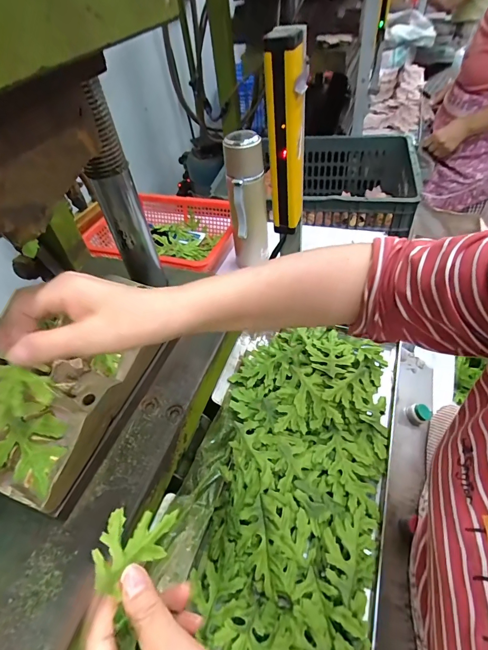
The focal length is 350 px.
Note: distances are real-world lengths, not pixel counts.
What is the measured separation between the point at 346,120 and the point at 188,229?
32.74 inches

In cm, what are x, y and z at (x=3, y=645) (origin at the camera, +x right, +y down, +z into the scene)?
(-18.6, 24.9, 27.5)

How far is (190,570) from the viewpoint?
1.262 feet

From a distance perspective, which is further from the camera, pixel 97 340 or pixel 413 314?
pixel 413 314

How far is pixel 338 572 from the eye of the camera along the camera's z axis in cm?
35.0

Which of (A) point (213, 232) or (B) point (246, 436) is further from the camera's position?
(A) point (213, 232)

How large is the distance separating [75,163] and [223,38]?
1029 mm

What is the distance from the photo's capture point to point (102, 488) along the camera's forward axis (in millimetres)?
349

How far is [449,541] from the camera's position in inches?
10.17

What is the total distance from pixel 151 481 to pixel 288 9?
3.938 ft

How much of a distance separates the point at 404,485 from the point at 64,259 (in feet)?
2.10

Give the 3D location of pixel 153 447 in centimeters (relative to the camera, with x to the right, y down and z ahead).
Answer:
(-9.5, 12.9, 37.4)

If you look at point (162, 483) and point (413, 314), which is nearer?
point (413, 314)

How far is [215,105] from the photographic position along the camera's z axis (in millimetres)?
1193

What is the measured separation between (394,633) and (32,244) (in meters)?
0.51

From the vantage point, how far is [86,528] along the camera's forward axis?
1.074 feet

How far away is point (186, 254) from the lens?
2.307 feet

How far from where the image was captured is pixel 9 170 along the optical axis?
21.8 cm

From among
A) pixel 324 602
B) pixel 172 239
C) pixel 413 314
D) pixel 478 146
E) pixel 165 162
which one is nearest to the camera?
pixel 413 314

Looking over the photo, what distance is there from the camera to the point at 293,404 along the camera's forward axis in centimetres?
45.6

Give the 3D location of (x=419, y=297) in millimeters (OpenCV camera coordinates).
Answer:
(141, -22, 285)

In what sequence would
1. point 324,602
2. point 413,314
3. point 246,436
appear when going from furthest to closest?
1. point 246,436
2. point 324,602
3. point 413,314

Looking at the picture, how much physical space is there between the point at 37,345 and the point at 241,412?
300 mm
